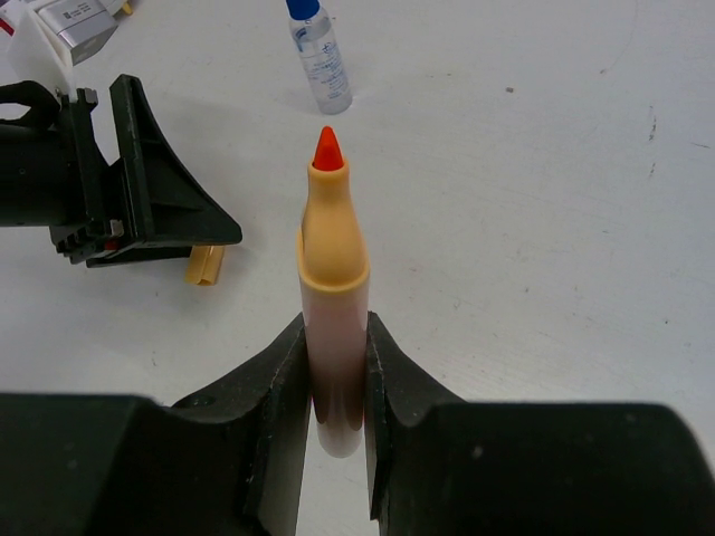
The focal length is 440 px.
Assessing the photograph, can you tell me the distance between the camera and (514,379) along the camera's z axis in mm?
269

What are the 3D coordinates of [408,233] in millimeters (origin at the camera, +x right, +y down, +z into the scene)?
(38, -30, 327)

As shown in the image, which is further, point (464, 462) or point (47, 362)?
point (47, 362)

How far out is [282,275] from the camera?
1.100 ft

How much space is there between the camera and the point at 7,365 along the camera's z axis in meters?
0.35

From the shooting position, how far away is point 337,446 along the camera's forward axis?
13.8cm

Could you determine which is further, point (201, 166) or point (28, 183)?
point (201, 166)

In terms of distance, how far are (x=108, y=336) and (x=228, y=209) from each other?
14.0cm

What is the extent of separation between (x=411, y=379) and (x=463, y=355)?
0.20m

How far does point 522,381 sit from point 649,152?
19.5 centimetres

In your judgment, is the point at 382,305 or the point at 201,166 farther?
the point at 201,166

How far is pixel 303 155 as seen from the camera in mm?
382

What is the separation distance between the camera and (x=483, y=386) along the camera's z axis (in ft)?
0.89

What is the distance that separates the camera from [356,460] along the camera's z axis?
0.881 feet

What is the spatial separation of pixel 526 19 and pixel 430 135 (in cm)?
15.3

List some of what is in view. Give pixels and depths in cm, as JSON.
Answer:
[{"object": "white tag", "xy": [43, 54], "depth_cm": 25.4}, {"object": "blue-capped bottle", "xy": [318, 56], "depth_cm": 34.1}, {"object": "uncapped orange marker", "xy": [333, 279], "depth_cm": 8.8}]

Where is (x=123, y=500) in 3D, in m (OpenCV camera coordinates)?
(-0.017, 0.016, 0.031)

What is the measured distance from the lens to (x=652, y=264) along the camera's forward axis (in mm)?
280
